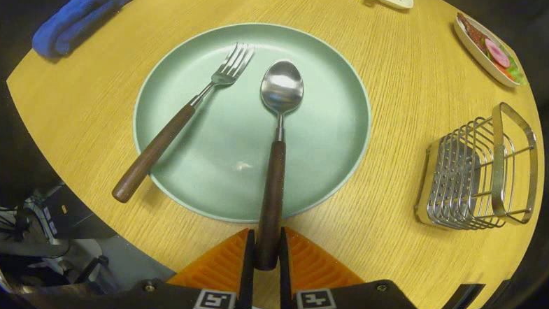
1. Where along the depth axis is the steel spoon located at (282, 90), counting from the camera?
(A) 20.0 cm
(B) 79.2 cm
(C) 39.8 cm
A
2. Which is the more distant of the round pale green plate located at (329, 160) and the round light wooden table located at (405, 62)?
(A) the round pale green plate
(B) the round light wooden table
B
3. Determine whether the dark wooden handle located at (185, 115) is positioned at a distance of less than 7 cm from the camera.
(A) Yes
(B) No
B
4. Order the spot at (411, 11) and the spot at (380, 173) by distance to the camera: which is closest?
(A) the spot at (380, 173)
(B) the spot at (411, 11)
A
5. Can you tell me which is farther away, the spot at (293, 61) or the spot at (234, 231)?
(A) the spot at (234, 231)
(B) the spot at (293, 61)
B
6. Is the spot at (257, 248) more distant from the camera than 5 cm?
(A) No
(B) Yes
B
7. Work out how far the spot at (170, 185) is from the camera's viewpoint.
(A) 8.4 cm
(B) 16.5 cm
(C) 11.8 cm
B
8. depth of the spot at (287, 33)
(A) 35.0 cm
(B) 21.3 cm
B
